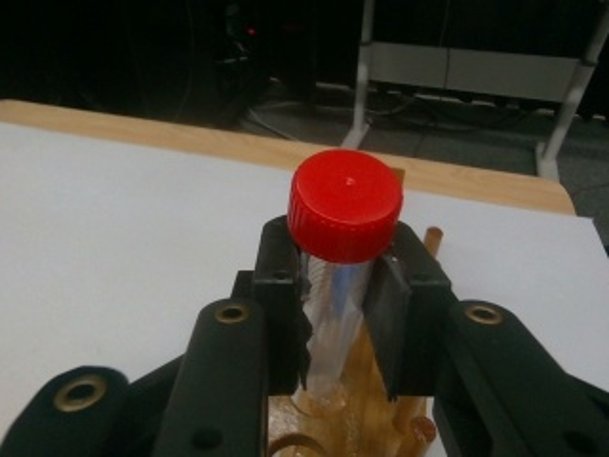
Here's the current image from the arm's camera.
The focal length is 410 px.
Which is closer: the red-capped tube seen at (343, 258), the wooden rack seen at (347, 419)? red-capped tube
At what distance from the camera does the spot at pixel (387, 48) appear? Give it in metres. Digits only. 1.58
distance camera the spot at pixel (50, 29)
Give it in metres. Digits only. 1.38
